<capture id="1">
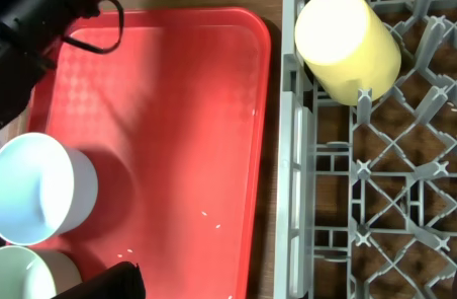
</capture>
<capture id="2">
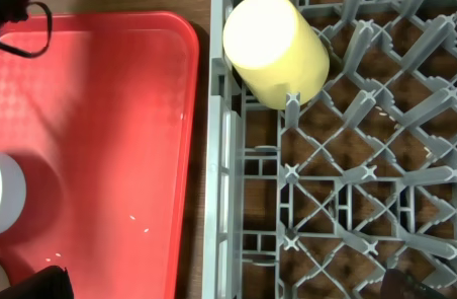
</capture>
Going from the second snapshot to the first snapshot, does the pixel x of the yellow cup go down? no
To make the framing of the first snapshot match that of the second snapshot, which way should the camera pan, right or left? right
